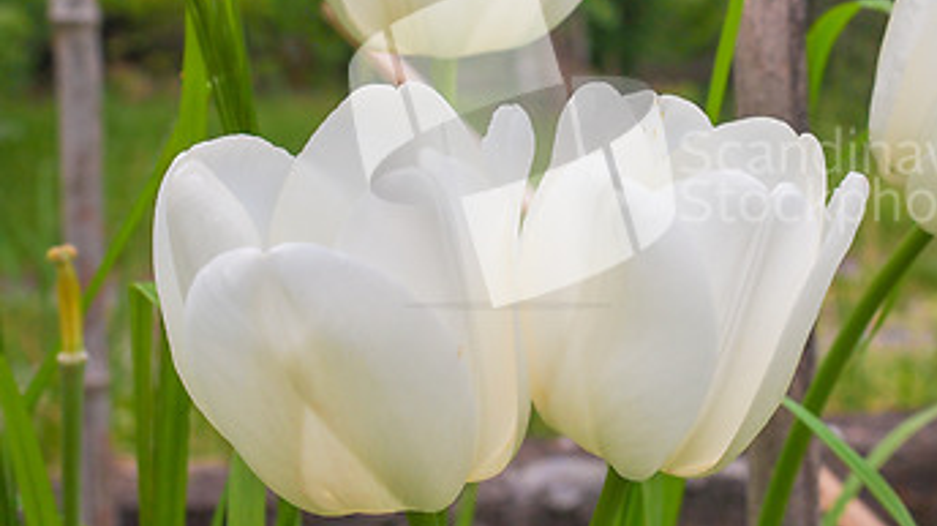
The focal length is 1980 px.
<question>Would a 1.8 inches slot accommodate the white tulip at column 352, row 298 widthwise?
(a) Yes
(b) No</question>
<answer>b</answer>
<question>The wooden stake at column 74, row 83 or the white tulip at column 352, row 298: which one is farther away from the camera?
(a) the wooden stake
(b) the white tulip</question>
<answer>a</answer>
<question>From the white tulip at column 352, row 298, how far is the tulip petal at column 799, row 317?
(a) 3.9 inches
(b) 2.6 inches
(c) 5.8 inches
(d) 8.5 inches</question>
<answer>b</answer>
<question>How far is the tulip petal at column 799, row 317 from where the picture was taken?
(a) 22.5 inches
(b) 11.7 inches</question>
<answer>b</answer>
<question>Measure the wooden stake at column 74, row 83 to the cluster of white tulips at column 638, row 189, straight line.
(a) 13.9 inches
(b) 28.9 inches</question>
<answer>a</answer>
